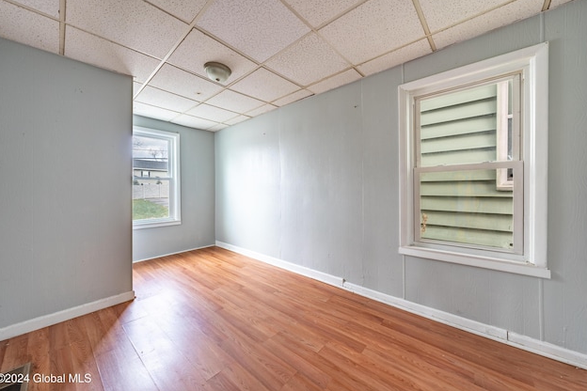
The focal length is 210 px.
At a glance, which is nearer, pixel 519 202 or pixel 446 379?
pixel 446 379

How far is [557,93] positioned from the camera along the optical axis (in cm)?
146

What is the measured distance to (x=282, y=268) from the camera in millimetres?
3275

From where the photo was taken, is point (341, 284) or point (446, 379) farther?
point (341, 284)

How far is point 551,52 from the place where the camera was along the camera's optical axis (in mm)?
1474

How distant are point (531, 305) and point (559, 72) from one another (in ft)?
5.44

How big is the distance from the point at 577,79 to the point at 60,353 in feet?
13.3

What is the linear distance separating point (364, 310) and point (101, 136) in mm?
3192

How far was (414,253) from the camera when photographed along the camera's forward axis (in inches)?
79.9

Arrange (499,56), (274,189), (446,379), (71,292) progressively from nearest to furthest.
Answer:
(446,379) < (499,56) < (71,292) < (274,189)

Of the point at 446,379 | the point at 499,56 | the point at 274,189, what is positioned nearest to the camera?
the point at 446,379

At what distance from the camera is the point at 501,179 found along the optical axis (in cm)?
176

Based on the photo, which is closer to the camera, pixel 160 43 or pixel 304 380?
pixel 304 380

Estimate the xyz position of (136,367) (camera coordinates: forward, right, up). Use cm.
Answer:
(146, -105, -116)

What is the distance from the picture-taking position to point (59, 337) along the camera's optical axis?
1.75 m

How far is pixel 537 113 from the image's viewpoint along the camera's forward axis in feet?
4.94

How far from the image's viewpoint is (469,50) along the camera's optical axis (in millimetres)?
1770

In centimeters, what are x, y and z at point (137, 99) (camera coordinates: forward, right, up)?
(296, -212, 131)

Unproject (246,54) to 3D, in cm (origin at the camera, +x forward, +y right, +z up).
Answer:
(199, -43, 129)

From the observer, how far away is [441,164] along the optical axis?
203cm

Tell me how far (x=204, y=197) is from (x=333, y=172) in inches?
116

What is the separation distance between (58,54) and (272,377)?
3241 millimetres

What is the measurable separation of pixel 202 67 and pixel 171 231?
2.99 m
